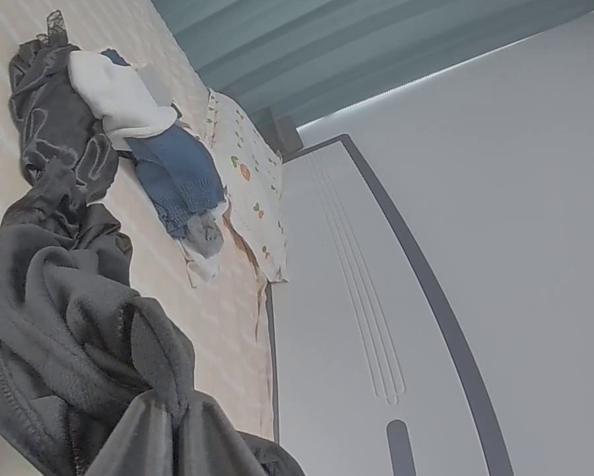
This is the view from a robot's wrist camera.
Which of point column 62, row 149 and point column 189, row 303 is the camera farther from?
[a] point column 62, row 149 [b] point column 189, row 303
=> b
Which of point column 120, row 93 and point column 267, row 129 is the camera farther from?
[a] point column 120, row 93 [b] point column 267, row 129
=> b
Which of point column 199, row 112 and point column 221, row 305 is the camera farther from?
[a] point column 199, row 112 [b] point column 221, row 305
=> a
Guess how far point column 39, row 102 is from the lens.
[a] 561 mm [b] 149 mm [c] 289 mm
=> c
